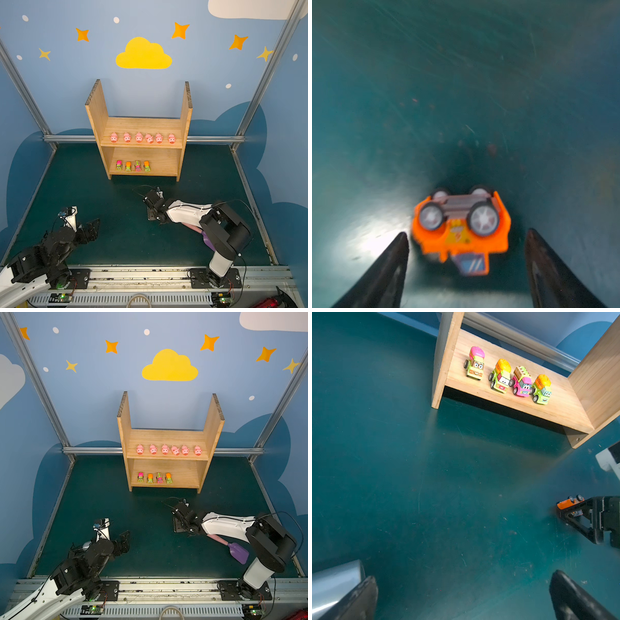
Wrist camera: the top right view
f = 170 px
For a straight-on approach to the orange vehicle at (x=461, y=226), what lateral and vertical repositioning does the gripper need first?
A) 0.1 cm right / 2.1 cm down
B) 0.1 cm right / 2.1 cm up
B

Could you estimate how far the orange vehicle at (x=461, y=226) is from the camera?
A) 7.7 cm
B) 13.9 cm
A

